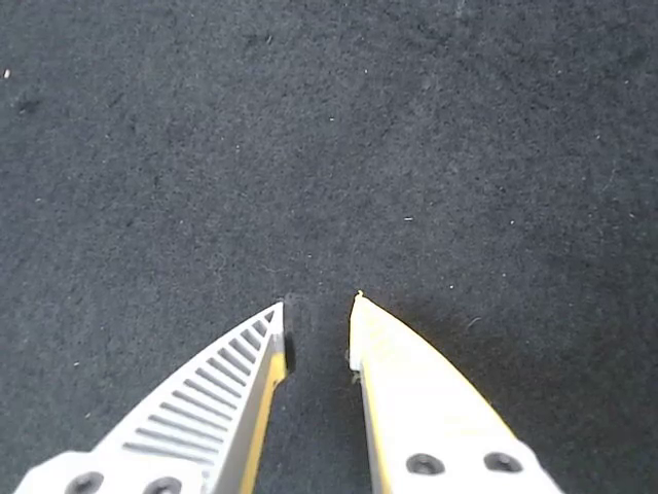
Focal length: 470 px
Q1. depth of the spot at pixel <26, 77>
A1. I'd estimate 0.169 m.

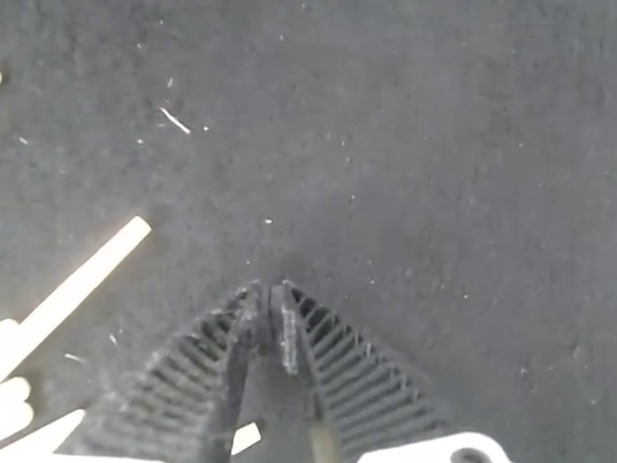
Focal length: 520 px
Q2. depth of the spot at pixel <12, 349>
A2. I'd estimate 0.122 m.

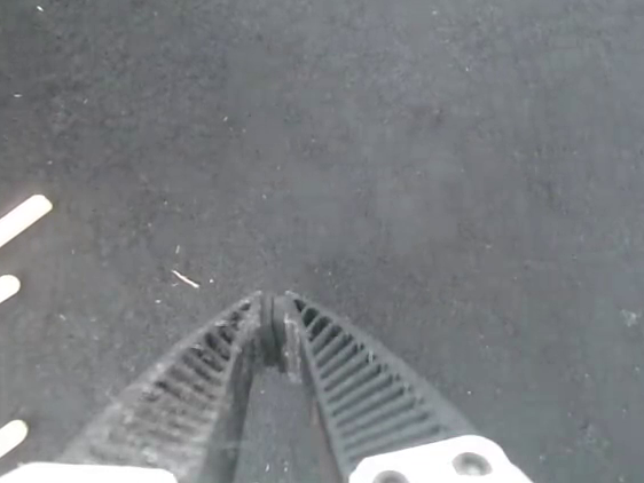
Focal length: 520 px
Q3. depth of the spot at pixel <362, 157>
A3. I'd estimate 0.159 m.

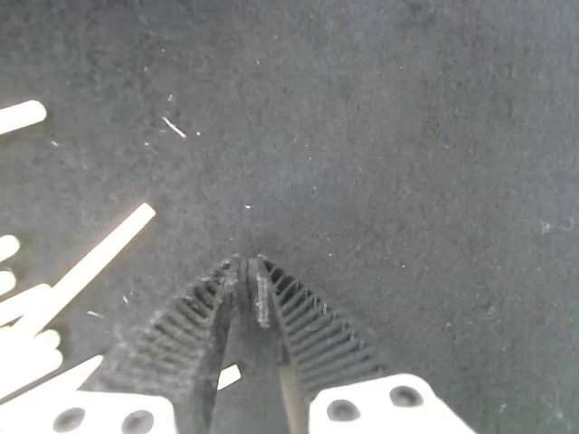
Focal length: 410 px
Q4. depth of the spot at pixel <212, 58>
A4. I'd estimate 0.126 m.

